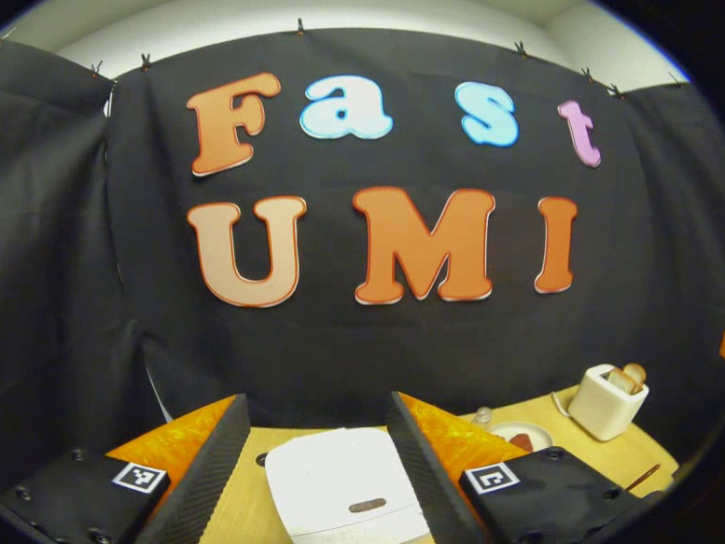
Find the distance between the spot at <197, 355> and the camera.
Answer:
~0.78 meters.
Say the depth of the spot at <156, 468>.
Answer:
~0.06 meters.
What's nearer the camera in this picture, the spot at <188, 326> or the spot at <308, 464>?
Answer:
The spot at <308, 464>.
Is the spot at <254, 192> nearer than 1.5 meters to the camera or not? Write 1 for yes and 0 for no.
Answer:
1
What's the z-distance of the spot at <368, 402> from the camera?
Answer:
~0.77 meters.
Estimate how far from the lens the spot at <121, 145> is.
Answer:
~0.62 meters.
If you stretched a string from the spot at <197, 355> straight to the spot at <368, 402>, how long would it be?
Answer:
~0.54 meters.
